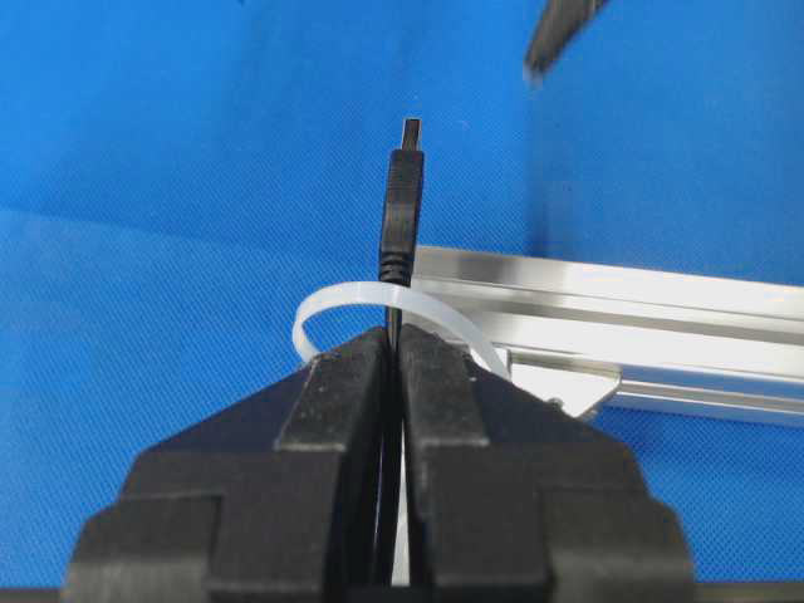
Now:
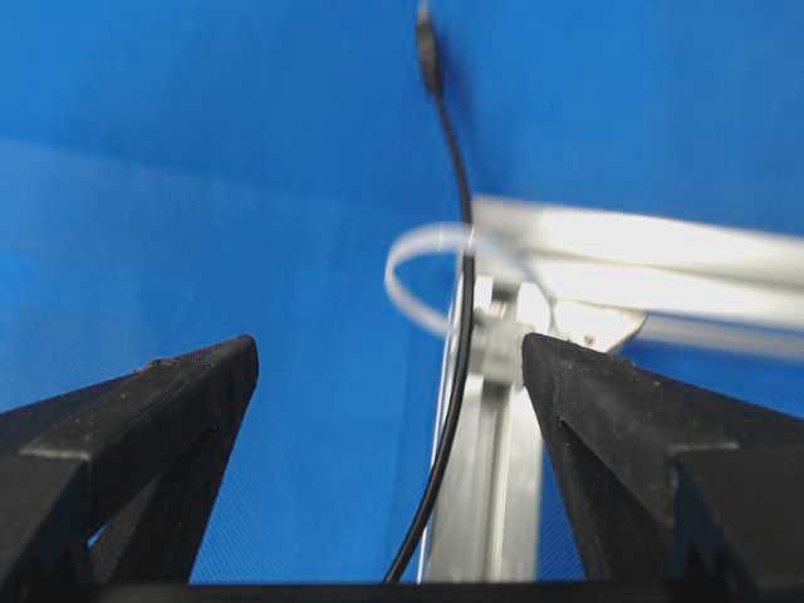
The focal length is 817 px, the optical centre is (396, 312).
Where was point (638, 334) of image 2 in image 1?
[615, 396]
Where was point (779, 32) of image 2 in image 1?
[760, 50]
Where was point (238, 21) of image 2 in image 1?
[155, 50]
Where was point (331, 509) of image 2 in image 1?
out of view
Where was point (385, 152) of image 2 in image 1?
[319, 191]
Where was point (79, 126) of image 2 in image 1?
out of view
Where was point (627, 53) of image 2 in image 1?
[592, 76]
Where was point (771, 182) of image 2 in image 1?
[761, 216]
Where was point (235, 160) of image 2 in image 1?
[146, 203]
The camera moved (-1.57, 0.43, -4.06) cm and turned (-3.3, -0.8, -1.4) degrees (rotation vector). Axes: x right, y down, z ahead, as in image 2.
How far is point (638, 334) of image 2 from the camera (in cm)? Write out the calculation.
Match in image 1: (615, 396)
Lens distortion: small
With the camera's turn undone = (615, 396) rotated by (3.3, 0.8, 1.4) degrees = (625, 354)
Parallax in y = 354 - 334 = 20 px
Pixels from centre = 354 - 312 = 42 px
Depth = (focal length × move down - pixels from centre × move ahead) / parallax = (817 × 0.43 - 42 × (-4.06)) / 20 = (351.31 - (-170.52)) / 20 = 521.83 / 20 = 26.1 cm
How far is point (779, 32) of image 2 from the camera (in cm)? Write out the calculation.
Match in image 1: (760, 50)
Lens distortion: small
With the camera's turn undone = (760, 50) rotated by (3.3, 0.8, 1.4) degrees = (788, 5)
Parallax in y = 5 - 32 = -27 px
Pixels from centre = 5 - 312 = -307 px
Depth = (focal length × move down - pixels from centre × move ahead) / parallax = (817 × 0.43 - (-307) × (-4.06)) / (-27) = (351.31 - 1246.42) / (-27) = -895.11 / (-27) = 33.2 cm
